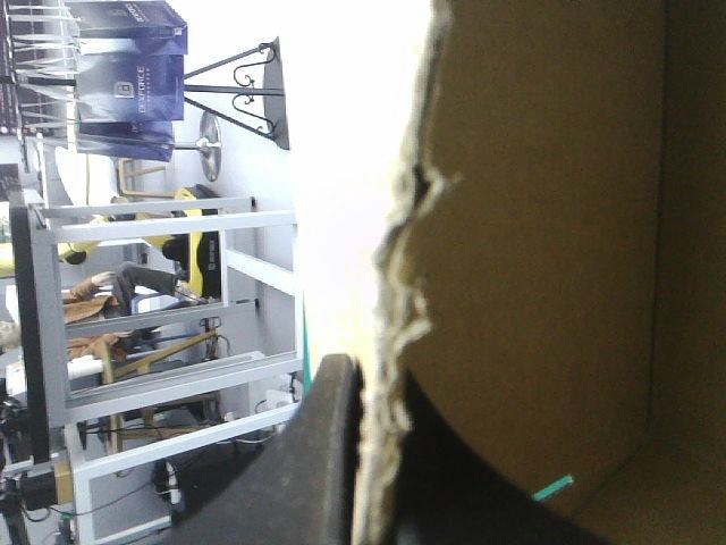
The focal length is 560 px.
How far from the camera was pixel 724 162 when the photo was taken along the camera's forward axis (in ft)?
0.665

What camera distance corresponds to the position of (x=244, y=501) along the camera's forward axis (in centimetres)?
6.7

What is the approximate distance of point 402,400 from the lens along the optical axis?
9.3 centimetres

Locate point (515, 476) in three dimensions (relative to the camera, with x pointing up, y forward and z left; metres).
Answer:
(-0.072, 0.175, -0.049)

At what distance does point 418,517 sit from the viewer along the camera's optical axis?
0.062 m

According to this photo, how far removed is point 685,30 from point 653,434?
0.159m

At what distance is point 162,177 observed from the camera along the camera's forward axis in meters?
4.001

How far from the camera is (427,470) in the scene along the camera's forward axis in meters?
0.073

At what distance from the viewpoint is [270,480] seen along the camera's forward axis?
7.2cm

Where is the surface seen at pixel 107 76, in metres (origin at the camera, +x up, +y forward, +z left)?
(0.640, 2.157, 0.957)

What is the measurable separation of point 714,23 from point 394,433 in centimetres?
20.2

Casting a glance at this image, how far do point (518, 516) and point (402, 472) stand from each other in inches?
0.65

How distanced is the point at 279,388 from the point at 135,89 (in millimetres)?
1910

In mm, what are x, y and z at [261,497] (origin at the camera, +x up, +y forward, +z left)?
(-30, 68, 12)

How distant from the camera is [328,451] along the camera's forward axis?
0.260 feet

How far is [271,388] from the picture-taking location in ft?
10.933

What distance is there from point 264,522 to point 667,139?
212 mm
